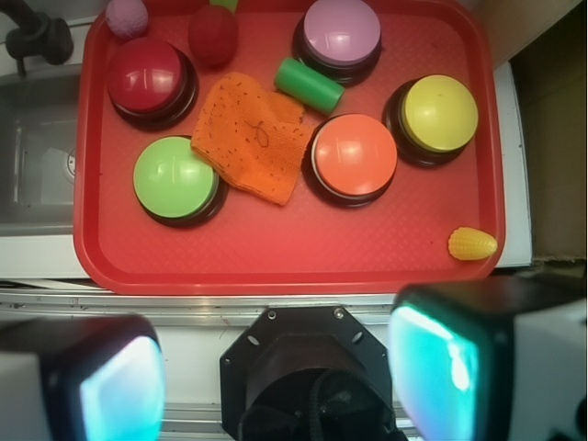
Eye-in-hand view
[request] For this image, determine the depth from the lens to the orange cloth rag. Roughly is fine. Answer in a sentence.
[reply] Seen from the camera, the orange cloth rag lies at a depth of 262 millimeters.
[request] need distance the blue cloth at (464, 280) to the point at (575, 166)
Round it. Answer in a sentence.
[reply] I don't see any blue cloth in this image.
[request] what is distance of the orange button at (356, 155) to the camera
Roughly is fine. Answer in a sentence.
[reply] The range from the camera to the orange button at (356, 155) is 256 millimeters.
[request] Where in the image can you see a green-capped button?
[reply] (175, 178)
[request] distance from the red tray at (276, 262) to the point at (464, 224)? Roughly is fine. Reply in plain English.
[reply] Straight-line distance, the red tray at (276, 262) to the point at (464, 224): 189 millimeters.
